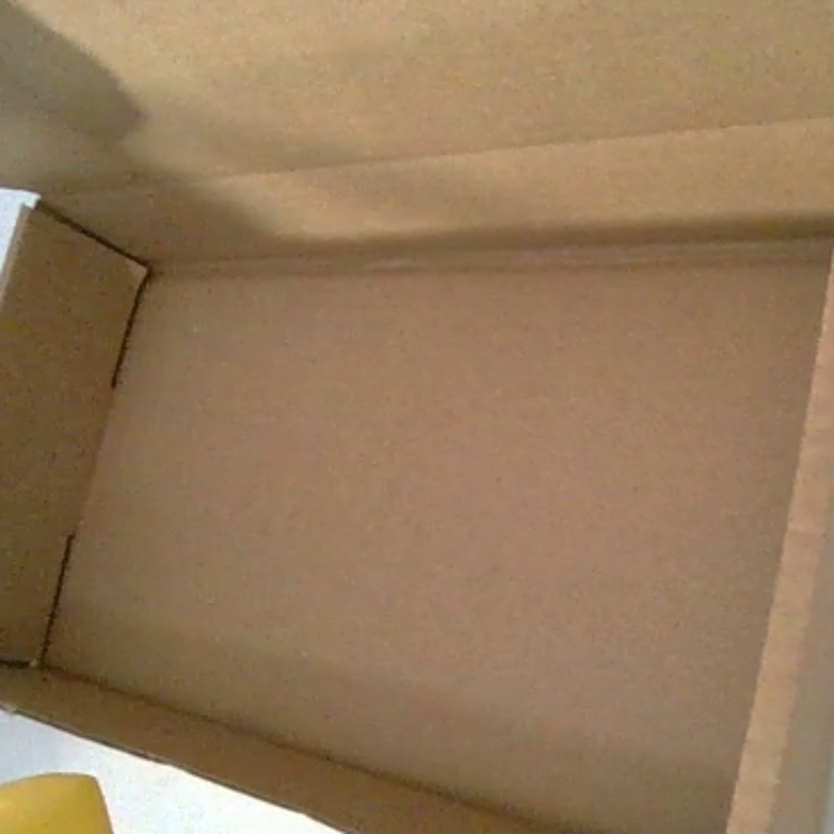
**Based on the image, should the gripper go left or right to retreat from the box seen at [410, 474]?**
right

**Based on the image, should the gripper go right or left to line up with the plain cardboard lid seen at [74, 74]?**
left

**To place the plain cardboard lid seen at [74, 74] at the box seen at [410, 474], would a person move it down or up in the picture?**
down

